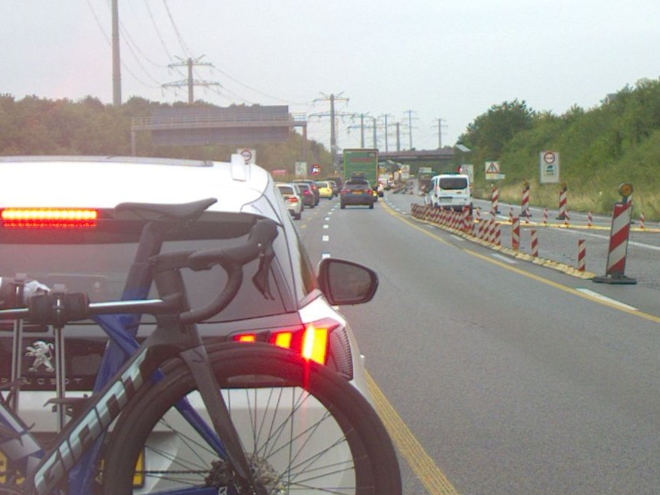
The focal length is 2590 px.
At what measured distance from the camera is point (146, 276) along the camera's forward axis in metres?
6.04

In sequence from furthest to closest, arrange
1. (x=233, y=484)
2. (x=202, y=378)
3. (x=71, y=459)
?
1. (x=233, y=484)
2. (x=202, y=378)
3. (x=71, y=459)

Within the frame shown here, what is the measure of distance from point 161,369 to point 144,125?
1.83 ft

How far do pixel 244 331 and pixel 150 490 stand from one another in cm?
44

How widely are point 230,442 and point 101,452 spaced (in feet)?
1.02

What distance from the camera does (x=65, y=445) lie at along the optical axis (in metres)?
6.38

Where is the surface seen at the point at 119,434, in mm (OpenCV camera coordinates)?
(-474, 418, 5815)

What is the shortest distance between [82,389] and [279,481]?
1.76ft

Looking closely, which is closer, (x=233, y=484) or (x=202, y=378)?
(x=202, y=378)

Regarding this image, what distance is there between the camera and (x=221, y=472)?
6.45 meters

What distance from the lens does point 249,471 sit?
5.89m

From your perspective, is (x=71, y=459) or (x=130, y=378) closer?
(x=71, y=459)

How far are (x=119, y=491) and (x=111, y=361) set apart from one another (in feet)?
1.05

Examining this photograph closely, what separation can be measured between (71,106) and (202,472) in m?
1.07

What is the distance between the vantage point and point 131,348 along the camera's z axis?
6.09 m

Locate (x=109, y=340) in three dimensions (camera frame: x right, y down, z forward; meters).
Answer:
(-0.51, 0.21, 5.95)

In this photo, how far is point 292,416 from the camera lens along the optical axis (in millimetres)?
6557

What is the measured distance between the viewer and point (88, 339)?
19.3 feet

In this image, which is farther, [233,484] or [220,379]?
[233,484]

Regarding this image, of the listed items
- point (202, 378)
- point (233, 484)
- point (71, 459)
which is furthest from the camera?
point (233, 484)

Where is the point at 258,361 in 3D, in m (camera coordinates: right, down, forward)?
(-0.18, 0.28, 6.47)

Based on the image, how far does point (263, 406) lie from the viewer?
614 centimetres

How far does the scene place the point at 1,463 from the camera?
19.8 feet
